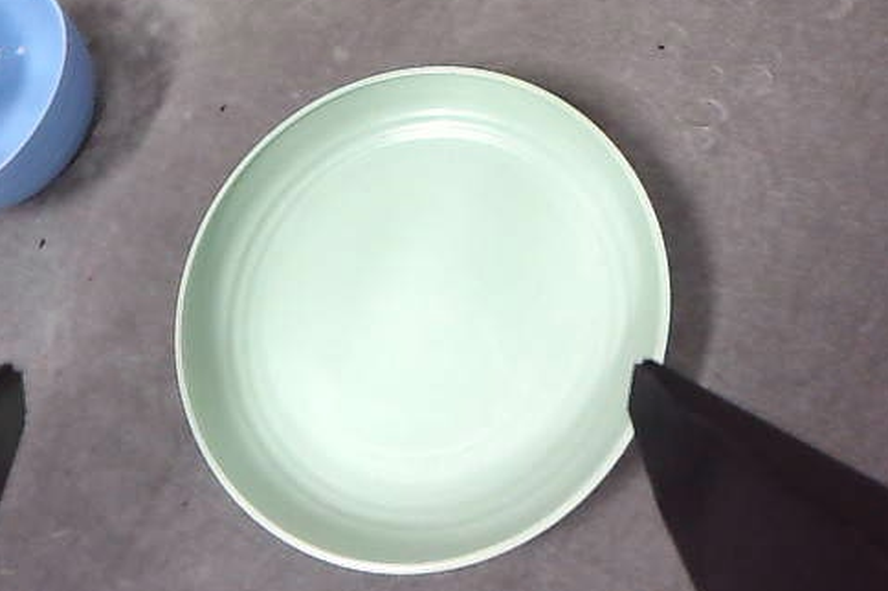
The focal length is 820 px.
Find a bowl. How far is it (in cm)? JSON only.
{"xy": [0, 50], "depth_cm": 48.7}
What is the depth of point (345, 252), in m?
0.359
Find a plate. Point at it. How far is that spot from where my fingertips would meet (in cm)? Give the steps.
Where the fingertips would meet: pixel (333, 389), depth: about 12.3 cm
Plate: pixel (424, 298), depth: about 33.9 cm
Forward = object depth - fingertip depth = 33.9 - 12.3 = 21.6 cm
Right of the fingertips: about 3.9 cm
Down from the fingertips: about 1.5 cm
Distance = sqrt(forward^2 + right^2 + down^2) = sqrt(21.6^2 + 3.9^2 + 1.5^2) = 22.0 cm
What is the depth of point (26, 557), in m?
0.372
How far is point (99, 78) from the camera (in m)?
0.474
